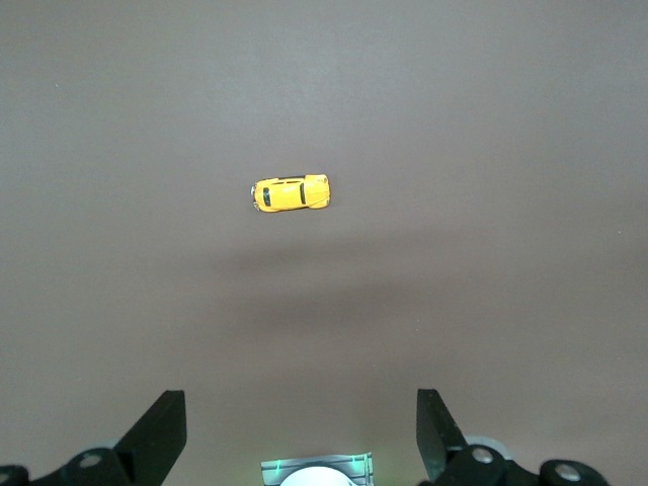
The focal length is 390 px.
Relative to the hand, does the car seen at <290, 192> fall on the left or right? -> Left
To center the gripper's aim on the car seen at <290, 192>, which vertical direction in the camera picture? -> Up
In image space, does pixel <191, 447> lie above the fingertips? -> No
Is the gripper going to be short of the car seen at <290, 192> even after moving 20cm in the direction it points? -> Yes
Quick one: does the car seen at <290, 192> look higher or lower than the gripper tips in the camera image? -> Higher
